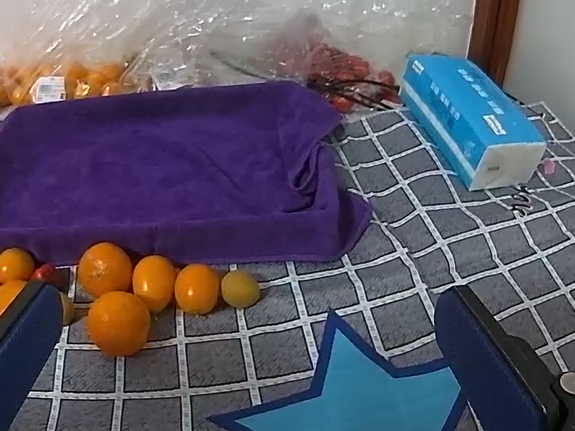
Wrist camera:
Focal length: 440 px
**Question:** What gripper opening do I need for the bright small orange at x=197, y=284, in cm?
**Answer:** About 3.0 cm

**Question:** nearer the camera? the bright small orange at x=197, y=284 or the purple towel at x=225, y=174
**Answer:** The bright small orange

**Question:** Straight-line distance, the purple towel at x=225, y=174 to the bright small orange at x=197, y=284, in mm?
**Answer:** About 138 mm

